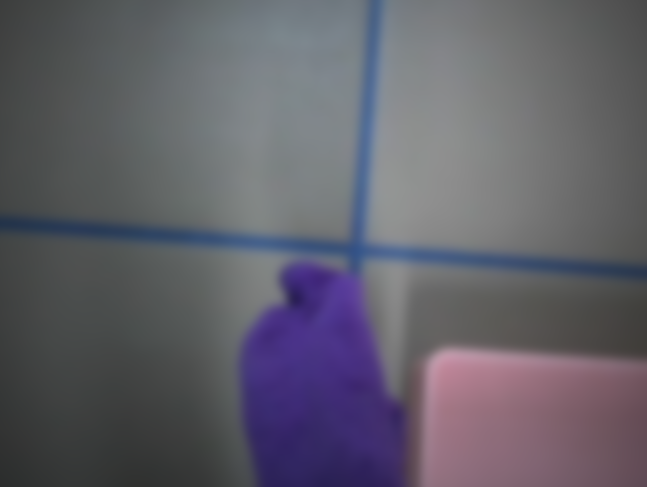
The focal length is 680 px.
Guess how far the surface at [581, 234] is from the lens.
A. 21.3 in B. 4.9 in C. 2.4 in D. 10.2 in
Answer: A. 21.3 in
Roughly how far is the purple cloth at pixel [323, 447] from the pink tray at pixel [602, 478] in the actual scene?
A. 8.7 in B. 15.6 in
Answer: B. 15.6 in
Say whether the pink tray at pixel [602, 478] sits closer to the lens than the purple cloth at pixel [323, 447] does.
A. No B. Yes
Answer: A. No
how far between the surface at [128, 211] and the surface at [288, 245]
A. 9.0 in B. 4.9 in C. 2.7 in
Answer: B. 4.9 in
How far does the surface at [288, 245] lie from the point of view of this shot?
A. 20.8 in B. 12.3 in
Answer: A. 20.8 in
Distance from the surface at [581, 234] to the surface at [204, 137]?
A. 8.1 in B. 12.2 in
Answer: B. 12.2 in
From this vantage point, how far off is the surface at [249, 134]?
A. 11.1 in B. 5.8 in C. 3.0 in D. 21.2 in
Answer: D. 21.2 in
